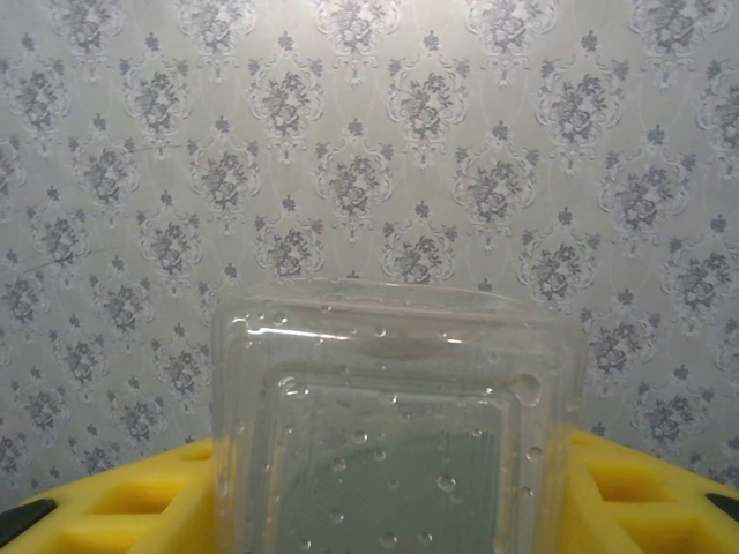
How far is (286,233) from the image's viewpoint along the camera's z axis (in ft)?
1.322

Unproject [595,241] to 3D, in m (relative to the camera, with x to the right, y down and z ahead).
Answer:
(0.184, -0.029, 0.368)

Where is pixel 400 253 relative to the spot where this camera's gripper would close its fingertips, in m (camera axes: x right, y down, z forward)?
(0.024, -0.056, 0.300)

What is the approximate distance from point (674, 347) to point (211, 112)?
0.445 meters

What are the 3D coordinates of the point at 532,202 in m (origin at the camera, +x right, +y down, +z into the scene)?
(0.132, -0.061, 0.367)

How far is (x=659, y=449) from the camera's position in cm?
41.0

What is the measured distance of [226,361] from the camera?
68 mm

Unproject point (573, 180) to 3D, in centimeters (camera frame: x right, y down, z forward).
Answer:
(16.1, -7.7, 35.8)

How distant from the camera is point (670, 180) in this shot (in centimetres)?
34.8

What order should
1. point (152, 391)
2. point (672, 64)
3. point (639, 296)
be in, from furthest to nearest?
point (152, 391)
point (639, 296)
point (672, 64)

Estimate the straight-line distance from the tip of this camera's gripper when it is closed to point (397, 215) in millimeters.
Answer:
306

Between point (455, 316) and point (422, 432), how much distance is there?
0.018 metres

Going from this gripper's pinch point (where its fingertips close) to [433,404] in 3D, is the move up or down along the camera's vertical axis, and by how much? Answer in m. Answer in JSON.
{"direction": "up", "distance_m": 0.017}

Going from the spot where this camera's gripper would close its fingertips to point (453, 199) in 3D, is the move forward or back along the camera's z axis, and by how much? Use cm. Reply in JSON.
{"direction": "forward", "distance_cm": 28.2}

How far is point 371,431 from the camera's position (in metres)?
0.065

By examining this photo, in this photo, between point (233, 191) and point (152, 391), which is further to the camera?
point (152, 391)

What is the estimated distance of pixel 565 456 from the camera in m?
0.071

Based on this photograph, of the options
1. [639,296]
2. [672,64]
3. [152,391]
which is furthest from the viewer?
[152,391]

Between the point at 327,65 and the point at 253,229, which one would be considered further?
the point at 253,229

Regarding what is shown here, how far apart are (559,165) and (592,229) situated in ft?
0.195

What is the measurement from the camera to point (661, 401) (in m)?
0.398

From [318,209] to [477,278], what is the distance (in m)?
0.151

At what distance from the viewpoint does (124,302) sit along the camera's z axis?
1.462ft

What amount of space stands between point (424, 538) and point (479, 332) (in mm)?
31

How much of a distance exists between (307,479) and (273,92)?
1.192ft

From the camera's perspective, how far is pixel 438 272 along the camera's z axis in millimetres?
394
